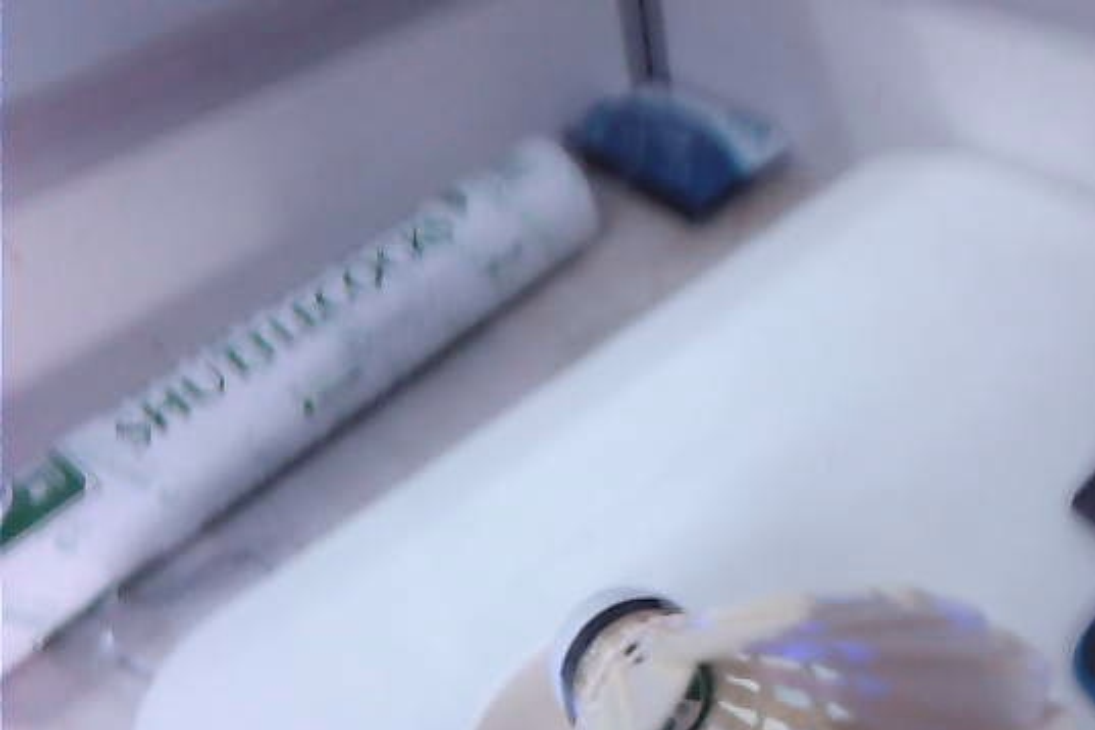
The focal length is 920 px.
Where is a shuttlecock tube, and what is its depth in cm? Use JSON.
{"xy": [286, 388], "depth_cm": 44.5}
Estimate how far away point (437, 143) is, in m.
0.579
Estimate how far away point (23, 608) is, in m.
0.388
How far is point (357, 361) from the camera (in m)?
0.465
